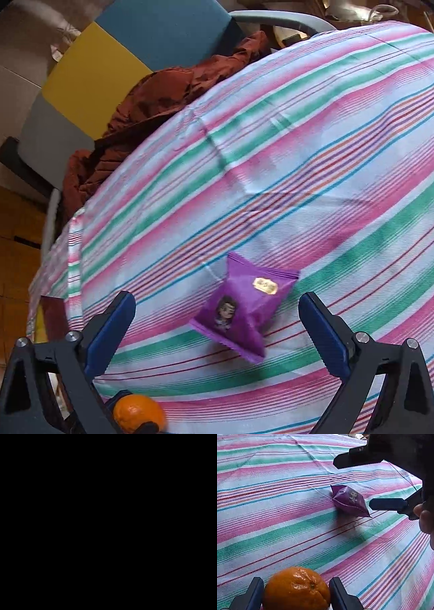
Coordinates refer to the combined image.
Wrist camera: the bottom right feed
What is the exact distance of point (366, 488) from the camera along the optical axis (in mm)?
314

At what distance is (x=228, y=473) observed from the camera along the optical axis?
0.632 ft

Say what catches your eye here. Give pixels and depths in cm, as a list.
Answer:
- orange (296, 599): 9.0 cm

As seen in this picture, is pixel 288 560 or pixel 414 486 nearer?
pixel 288 560

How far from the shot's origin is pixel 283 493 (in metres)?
0.209

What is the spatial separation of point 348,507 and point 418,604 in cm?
16.7

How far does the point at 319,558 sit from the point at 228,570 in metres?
0.090

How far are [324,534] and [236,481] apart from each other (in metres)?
0.133

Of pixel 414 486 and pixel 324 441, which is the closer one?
pixel 324 441

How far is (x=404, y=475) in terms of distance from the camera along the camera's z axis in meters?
0.504

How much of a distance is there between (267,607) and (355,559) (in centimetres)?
11.9

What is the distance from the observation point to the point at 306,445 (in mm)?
340

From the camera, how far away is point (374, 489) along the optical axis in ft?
1.063

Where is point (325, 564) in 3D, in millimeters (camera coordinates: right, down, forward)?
(0, 43, 165)

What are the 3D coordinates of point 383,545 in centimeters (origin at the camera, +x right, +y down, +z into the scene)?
(8.3, 3.2, 22.4)

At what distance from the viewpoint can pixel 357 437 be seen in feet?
3.364

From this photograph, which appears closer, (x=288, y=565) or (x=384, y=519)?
(x=288, y=565)

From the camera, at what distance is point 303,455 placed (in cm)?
30.3
